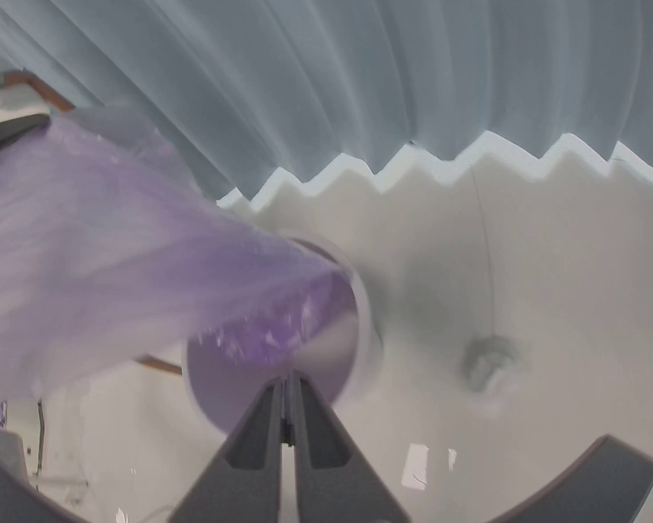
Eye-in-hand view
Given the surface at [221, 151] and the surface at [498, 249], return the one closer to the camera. the surface at [498, 249]
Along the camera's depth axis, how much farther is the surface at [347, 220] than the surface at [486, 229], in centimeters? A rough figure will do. 13 cm
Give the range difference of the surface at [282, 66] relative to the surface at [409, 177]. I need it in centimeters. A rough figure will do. -15 cm
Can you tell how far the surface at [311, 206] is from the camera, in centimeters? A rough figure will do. 59 cm
